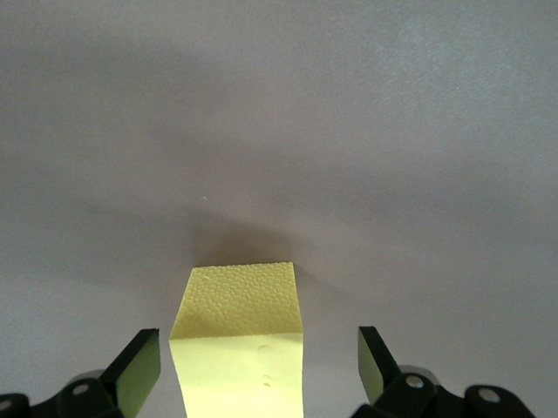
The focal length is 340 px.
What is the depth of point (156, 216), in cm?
18.9
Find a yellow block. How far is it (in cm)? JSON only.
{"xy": [237, 330], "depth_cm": 14.8}
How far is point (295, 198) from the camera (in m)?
0.190
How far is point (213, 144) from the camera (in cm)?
17.6
